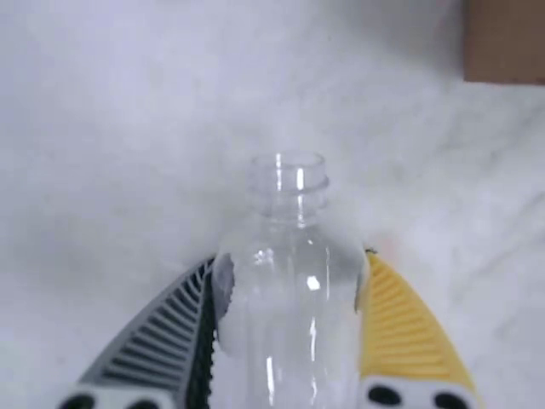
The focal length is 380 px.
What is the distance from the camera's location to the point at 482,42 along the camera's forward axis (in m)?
0.096

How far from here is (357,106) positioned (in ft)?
0.367

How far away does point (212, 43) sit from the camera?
10.8cm

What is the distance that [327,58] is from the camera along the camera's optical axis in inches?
4.26

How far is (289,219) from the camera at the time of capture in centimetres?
13.1

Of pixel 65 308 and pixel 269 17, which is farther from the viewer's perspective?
pixel 65 308

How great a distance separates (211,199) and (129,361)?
0.051 m

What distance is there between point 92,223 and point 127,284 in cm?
2.3

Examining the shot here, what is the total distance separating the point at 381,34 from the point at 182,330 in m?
0.098

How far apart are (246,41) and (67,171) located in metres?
0.068

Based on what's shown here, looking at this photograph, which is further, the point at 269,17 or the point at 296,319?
the point at 296,319

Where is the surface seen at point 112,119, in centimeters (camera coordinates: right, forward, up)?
(-4.8, 11.4, 2.5)

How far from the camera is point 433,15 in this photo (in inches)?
4.11

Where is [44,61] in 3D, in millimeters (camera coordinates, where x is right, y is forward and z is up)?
(-65, 110, 41)

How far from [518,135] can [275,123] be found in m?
0.072

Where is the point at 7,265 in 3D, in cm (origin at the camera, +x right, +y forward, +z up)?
(-9.0, 13.0, -2.0)

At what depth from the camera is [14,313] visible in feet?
0.444

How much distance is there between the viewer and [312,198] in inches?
5.10

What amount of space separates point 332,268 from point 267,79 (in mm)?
65

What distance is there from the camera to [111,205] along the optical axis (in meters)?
0.123

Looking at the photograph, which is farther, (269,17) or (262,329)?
(262,329)
